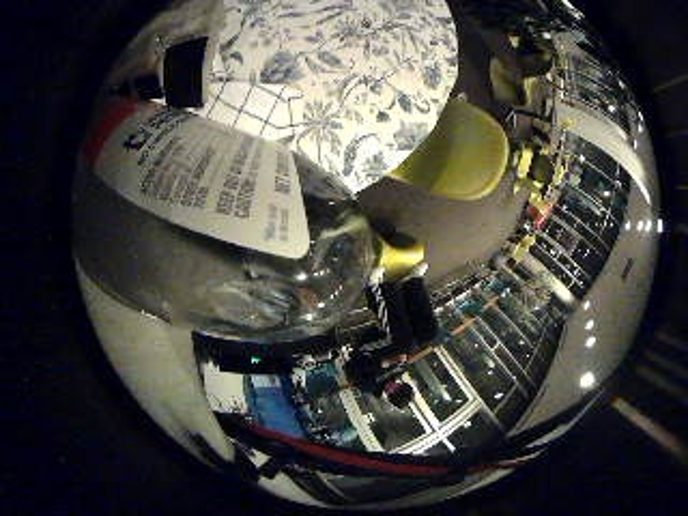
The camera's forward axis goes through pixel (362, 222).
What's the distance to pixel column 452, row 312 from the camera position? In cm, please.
319.6 cm

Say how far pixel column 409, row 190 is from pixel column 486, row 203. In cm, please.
194.1 cm

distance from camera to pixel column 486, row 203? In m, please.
2.508 m

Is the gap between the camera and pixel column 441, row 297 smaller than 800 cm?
Yep

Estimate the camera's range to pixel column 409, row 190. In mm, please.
1654 mm

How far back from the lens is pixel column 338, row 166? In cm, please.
37.7 cm

